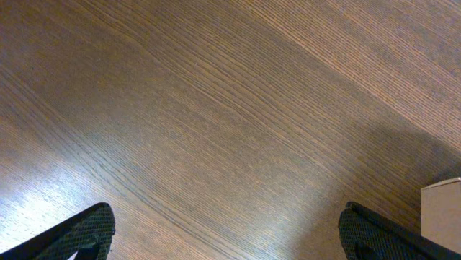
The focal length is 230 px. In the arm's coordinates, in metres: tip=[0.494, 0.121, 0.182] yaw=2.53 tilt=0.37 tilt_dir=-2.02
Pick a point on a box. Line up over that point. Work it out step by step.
Box: at (441, 195)
Going straight down, the gripper lands at: (240, 143)
Offset right in the image ≈ 0.212 m
Offset up in the image ≈ -0.046 m
Image right, in the arm's axes = (cos(yaw), sin(yaw)) = (cos(2.53), sin(2.53)) = (-0.819, 0.574)
Image up, in the arm's axes = (-sin(yaw), cos(yaw)) = (-0.574, -0.819)
Move = offset right · image right + offset up · image up = 0.212 · (-0.819, 0.574) + (-0.046) · (-0.574, -0.819) = (-0.147, 0.159) m
Target = tip + move = (0.494, 0.121) + (-0.147, 0.159) = (0.347, 0.280) m
Distance to move = √((-0.147)² + 0.159²) = 0.217 m
Lined up already (within 0.02 m)? 0.217 ≥ 0.02, so no
